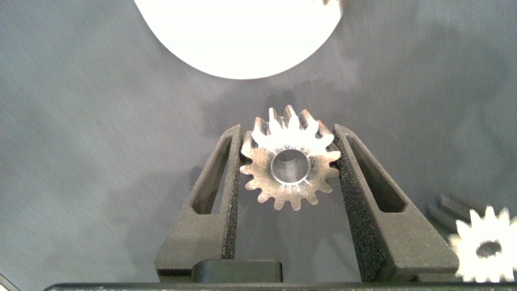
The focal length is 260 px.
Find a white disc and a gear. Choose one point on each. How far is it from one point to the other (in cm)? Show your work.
White disc: pixel (241, 39), depth ≈ 16.3 cm
Gear: pixel (300, 168), depth ≈ 10.8 cm
Gap across the image ≈ 8.1 cm
Depth gap = 16.3 - 10.8 = 5.5 cm
Straight-line distance = sqrt(gap across the image^2 + depth gap^2) = sqrt(8.1^2 + 5.5^2) = 9.8 cm
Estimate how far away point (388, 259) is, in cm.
6.5
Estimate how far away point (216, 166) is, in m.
0.094
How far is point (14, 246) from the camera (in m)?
0.190
